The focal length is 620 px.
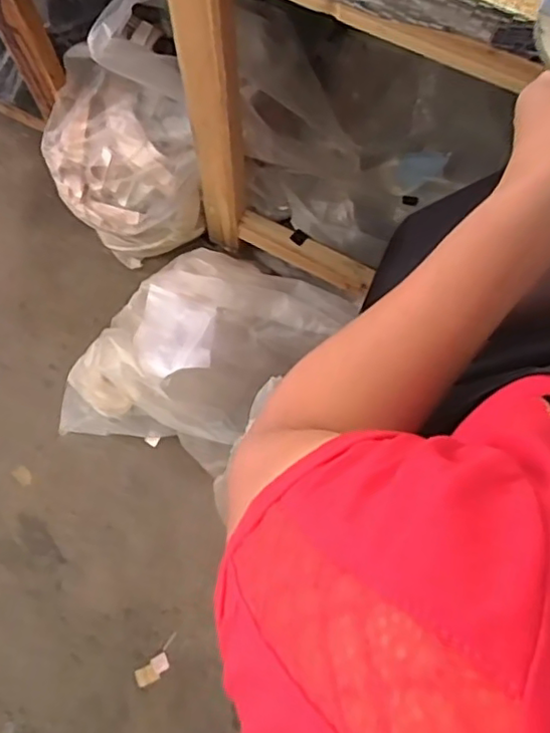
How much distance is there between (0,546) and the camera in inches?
42.59

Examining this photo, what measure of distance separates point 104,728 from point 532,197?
1039 mm

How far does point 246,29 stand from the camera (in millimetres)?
897

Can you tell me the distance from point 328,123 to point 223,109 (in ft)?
0.977

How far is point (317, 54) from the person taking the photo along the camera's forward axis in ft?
3.687

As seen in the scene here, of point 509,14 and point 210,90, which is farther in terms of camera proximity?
point 210,90

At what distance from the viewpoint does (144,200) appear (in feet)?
3.474

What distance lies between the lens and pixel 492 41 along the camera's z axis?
51.0 centimetres

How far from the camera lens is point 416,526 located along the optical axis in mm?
166

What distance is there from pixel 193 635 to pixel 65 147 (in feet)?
2.809

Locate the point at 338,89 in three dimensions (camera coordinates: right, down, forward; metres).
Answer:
(0.115, -0.510, 1.102)

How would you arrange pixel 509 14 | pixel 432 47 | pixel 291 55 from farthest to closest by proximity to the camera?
pixel 291 55 → pixel 432 47 → pixel 509 14

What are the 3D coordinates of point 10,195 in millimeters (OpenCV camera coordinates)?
(-558, -363, 1247)

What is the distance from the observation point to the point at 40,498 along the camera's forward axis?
1.103m

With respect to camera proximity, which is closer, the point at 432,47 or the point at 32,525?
the point at 432,47

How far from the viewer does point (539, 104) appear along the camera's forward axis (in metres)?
0.347

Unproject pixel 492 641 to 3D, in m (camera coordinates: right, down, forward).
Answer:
(0.043, 0.054, 0.133)

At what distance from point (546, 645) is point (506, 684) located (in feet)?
0.038

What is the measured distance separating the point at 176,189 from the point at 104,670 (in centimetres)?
80.4

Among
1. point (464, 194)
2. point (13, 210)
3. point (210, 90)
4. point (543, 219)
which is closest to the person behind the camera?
point (543, 219)

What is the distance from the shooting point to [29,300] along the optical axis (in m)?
1.170

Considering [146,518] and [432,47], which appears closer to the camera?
[432,47]

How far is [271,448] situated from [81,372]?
80.1 centimetres
